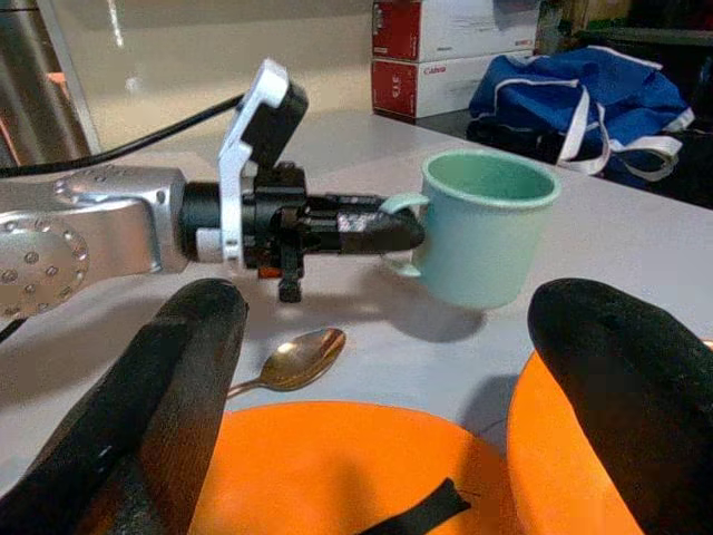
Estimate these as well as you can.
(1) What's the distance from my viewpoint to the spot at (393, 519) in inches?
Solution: Approximately 8.3in
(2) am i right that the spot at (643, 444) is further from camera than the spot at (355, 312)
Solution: No
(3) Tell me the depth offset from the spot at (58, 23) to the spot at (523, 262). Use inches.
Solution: Approximately -14.6in
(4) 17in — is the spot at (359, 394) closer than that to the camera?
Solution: Yes
